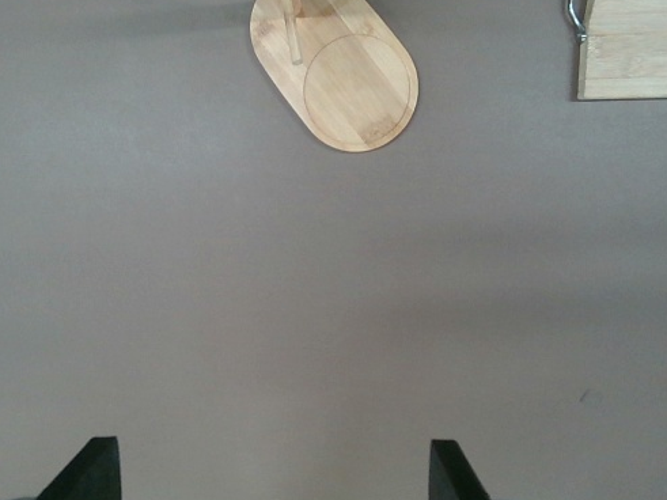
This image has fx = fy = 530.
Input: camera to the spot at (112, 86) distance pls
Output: 60.6 cm.
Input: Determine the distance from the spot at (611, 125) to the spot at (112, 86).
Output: 58.0 cm.
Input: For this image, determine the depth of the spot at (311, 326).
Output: 65.3 cm.
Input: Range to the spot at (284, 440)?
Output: 67.5 cm.
